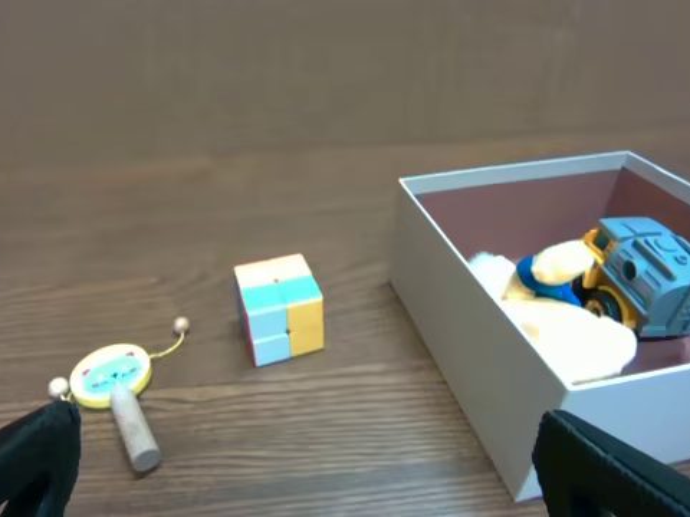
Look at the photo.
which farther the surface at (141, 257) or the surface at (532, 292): The surface at (141, 257)
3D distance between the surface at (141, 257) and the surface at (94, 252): 4.9 cm
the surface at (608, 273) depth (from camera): 32.6 cm
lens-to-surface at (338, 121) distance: 58.6 cm
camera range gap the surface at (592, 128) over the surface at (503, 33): 9.1 cm
